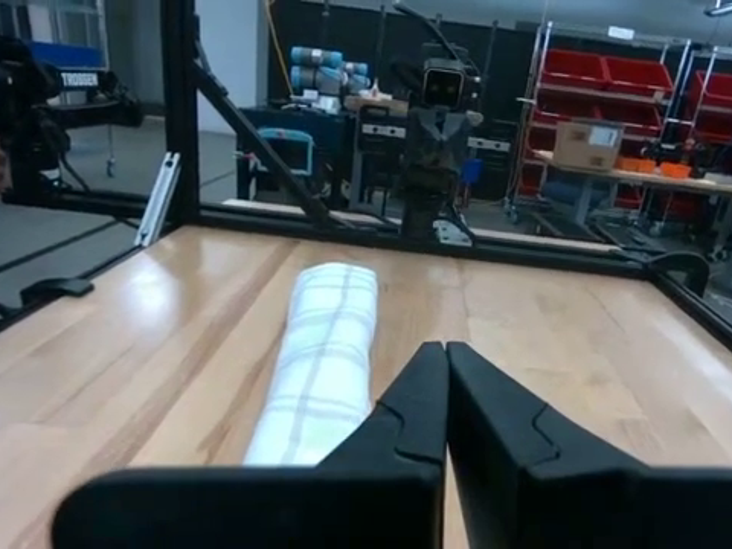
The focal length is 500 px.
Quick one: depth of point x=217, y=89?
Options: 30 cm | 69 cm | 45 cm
69 cm
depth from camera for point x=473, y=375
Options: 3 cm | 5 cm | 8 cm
8 cm
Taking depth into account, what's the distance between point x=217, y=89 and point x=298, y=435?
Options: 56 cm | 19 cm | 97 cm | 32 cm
56 cm
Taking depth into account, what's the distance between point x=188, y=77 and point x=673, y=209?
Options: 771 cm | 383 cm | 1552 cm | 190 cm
383 cm
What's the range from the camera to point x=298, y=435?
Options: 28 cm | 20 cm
28 cm
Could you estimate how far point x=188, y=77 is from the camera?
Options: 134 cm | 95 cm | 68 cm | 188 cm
68 cm
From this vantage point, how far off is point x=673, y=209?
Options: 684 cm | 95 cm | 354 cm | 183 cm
354 cm
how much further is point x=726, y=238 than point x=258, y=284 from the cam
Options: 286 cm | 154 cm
286 cm
